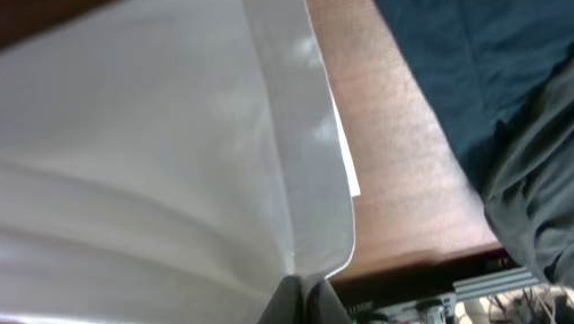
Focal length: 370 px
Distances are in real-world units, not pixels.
The distance from point (x=522, y=282) to point (x=508, y=92) is 24 cm.
A straight line from point (x=138, y=161) to point (x=238, y=129) would be 6 cm long.
In camera coordinates, point (x=522, y=282) has a depth of 34 cm.
Point (x=74, y=14) and point (x=74, y=111) sit about 5 cm from each other.
The distance from the camera to point (x=138, y=161) comes out to 20 cm.
When point (x=74, y=14) and point (x=558, y=121) are compared by distance to the camera, the closer is point (x=74, y=14).
In this image, the depth of point (x=74, y=111) is roughly 18 cm.
